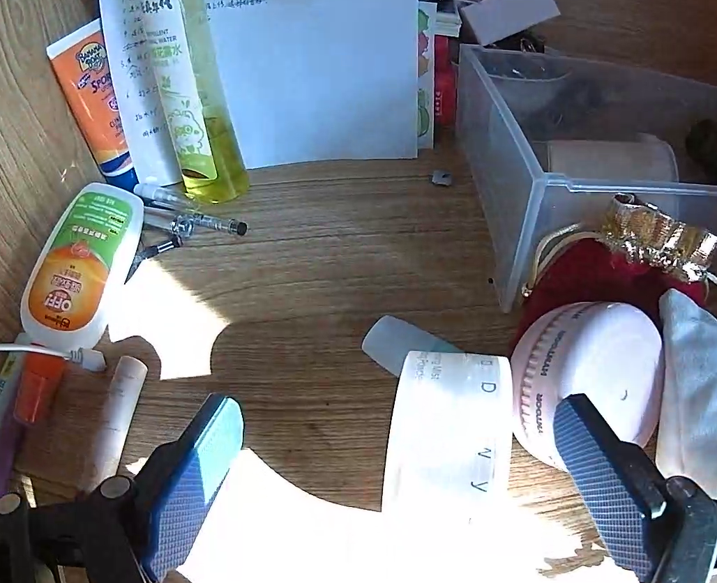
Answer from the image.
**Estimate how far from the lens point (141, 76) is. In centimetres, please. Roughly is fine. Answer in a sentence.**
Point (141, 76) is at a depth of 24 centimeters.

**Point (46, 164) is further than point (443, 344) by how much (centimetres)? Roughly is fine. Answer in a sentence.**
The additional distance from the camera to point (46, 164), beyond point (443, 344), is 4 centimeters.

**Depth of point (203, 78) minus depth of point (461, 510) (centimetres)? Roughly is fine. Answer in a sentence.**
The range offset of point (203, 78) beyond point (461, 510) is 11 centimeters.

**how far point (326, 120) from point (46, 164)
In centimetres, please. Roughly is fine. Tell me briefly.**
Straight-line distance, point (326, 120) to point (46, 164): 19 centimeters.

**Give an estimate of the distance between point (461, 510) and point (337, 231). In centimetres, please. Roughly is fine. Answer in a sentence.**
As the crow flies, point (461, 510) to point (337, 231) is 18 centimeters.

